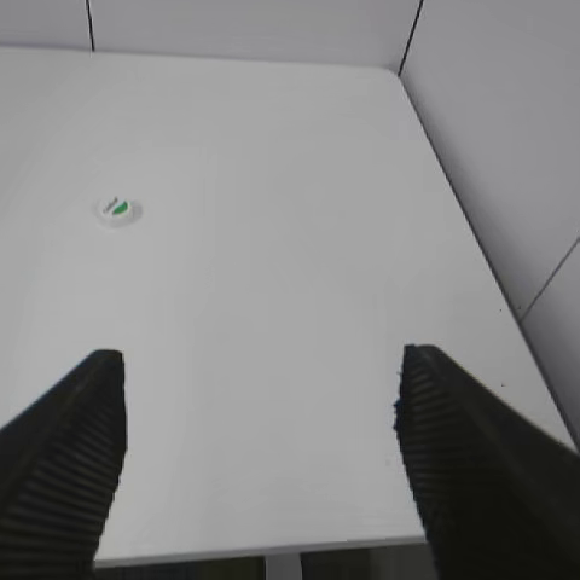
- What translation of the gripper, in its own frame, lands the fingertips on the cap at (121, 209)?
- 124 mm left; 101 mm down; 414 mm forward
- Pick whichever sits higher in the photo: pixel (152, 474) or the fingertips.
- the fingertips
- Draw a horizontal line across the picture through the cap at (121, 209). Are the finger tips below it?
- yes
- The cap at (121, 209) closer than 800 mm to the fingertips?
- yes
